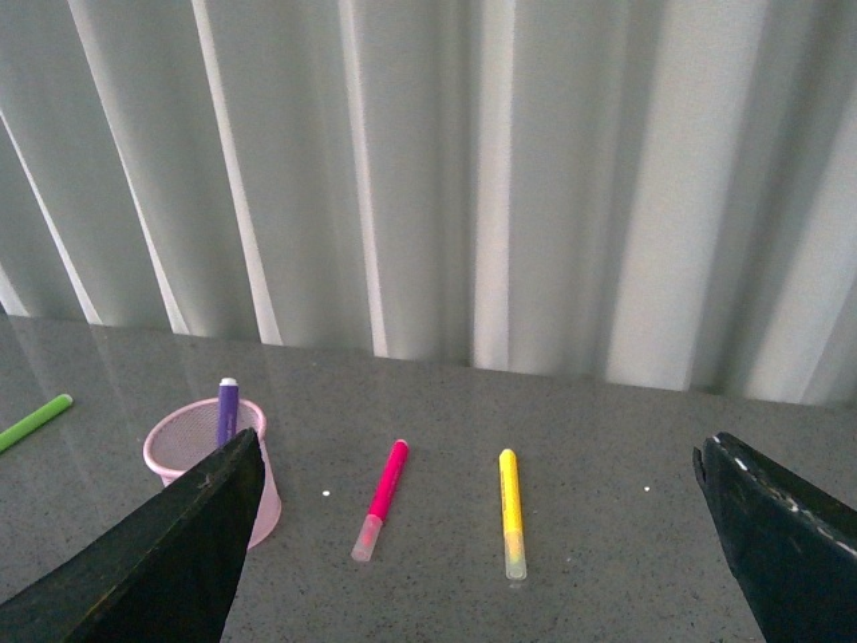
Prompt: What is the two-direction offset between the gripper axis and the pink pen near (362, 552), in inches? A rough figure will do.
Response: Left 2 inches, down 12 inches.

Prompt: sideways move needed to align with the purple pen near (228, 401), in inches? A rough figure will do.
Response: Left 6 inches.

Prompt: How far must I push the gripper forward so the fingertips line up with the pink pen near (362, 552), in inches? A rough figure will do.
Response: Approximately 8 inches.

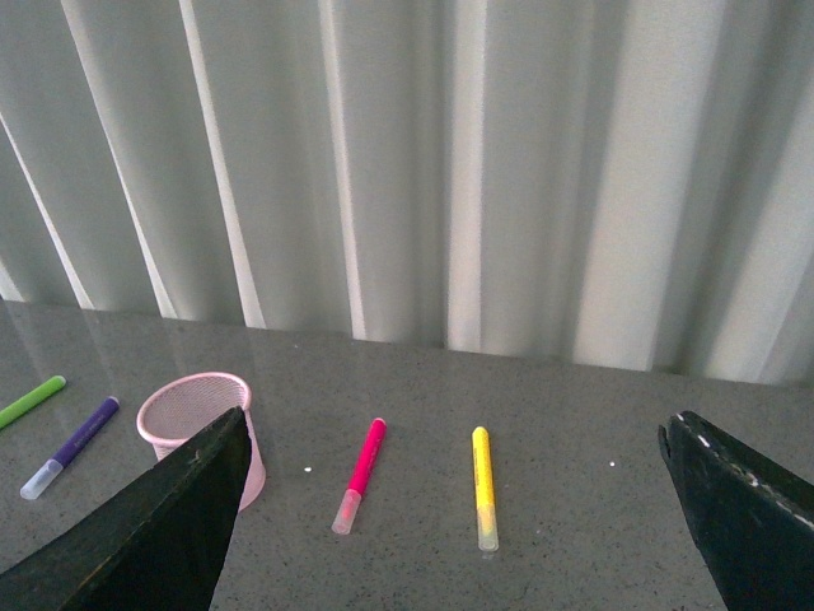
Prompt: What is the two-direction offset between the gripper axis and the pink pen, in inches? A rough figure will do.
Response: Left 2 inches, down 12 inches.

Prompt: How far must I push the gripper forward so the fingertips line up with the pink pen, in inches? A rough figure will do.
Response: Approximately 10 inches.

